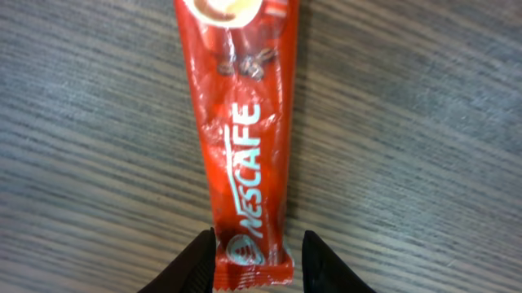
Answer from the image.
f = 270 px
Distance between end-effector fingertips and the packet at x=238, y=32 in inches? Round it. Number only.

3

